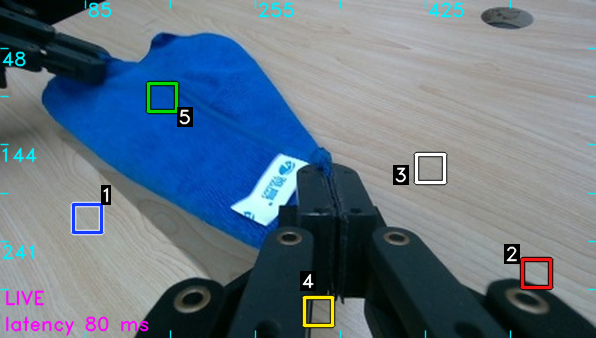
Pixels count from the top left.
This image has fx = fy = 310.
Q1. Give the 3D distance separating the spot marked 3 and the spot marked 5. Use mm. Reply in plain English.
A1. The distance of the spot marked 3 from the spot marked 5 is about 232 millimetres.

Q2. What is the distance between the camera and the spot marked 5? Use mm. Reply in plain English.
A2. Relative to the camera, the spot marked 5 sits at a depth of 273 millimetres.

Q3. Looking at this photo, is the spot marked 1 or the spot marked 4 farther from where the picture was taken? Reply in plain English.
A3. Given the spot marked 1 and the spot marked 4, the farther one from the lens is the spot marked 1.

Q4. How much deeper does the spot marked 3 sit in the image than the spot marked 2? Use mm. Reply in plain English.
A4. The depth gap between the spot marked 2 and the farther spot marked 3 is 52 millimetres.

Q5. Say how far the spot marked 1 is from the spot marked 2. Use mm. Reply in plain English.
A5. The distance from the spot marked 1 to the spot marked 2 is 292 millimetres.

